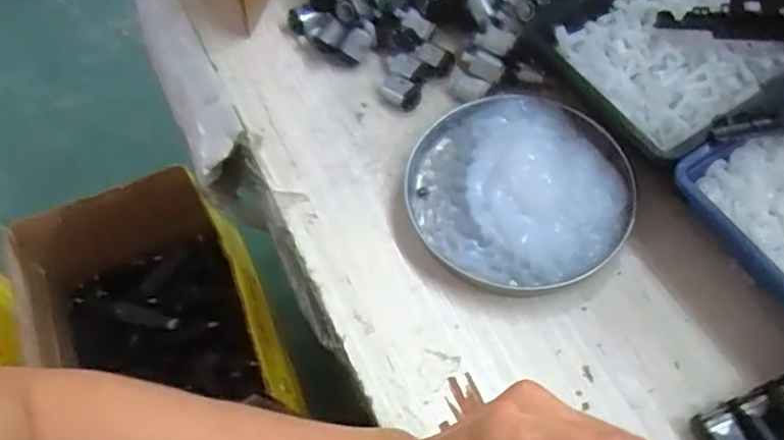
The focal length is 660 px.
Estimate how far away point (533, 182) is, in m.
0.407
